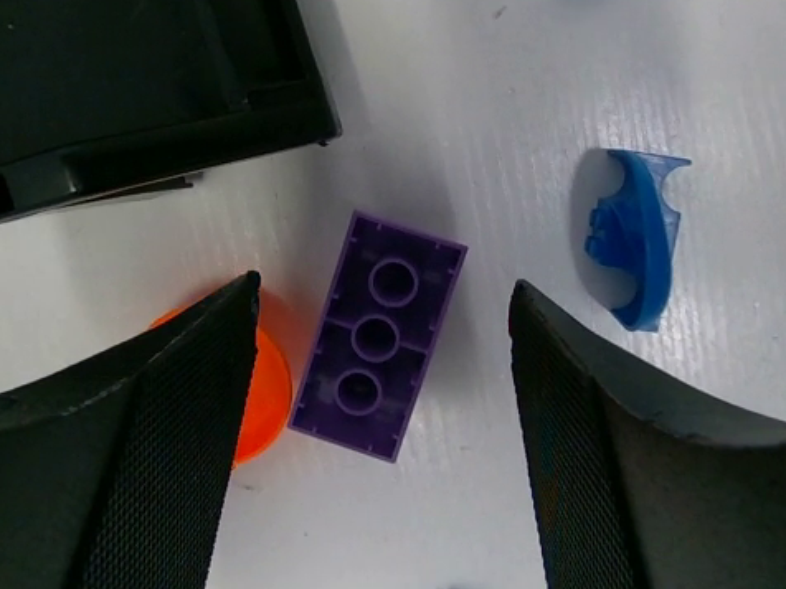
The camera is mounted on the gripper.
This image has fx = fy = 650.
Operator: Without moving the gripper, would the black tray near (278,99) need to be moved left to get in line with it?
Options: No | Yes
Robot: No
Operator: Relative to where the purple brick near (375,335) is in the frame, is the black tray near (278,99) up or down?
Options: up | down
Robot: up
